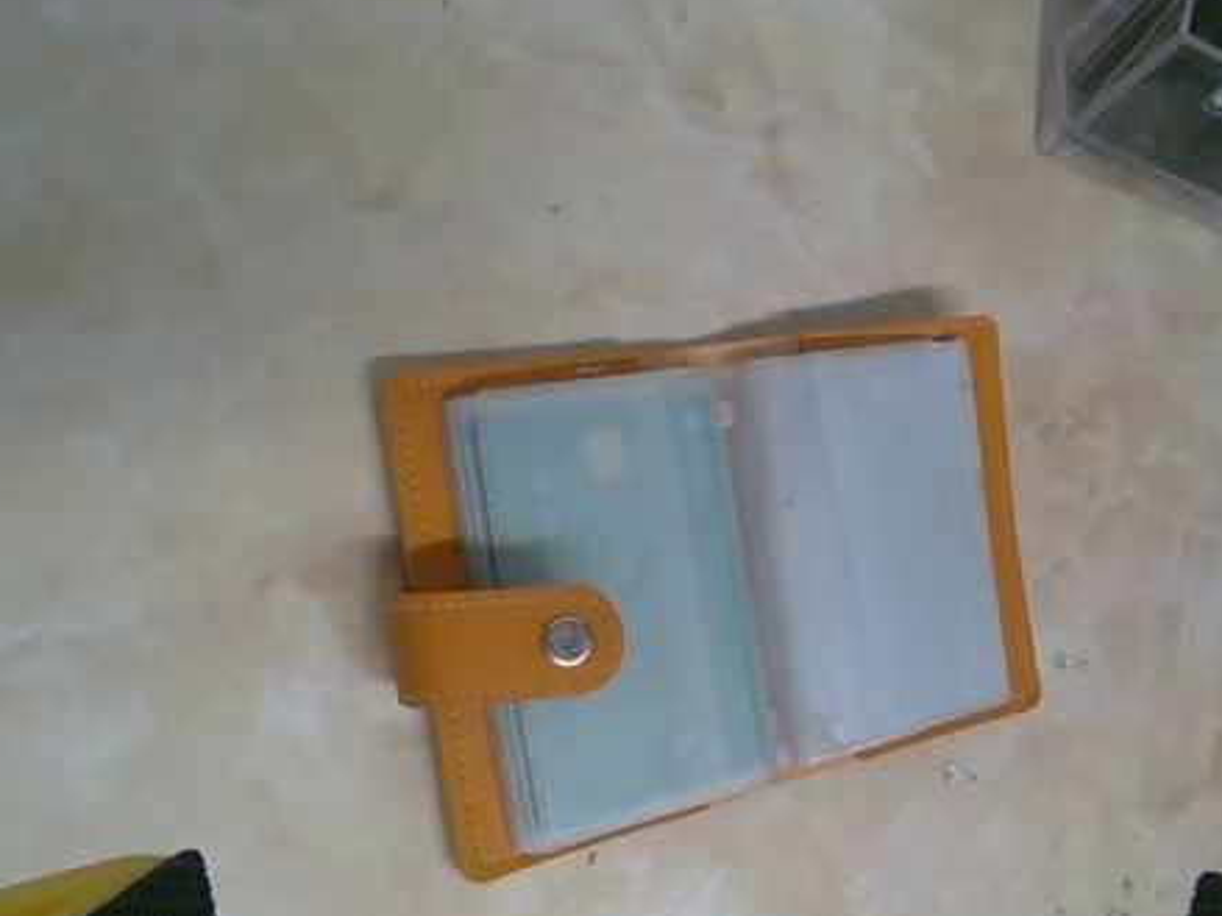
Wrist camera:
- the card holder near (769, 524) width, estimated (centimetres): 10.1
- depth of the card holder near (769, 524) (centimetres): 25.0
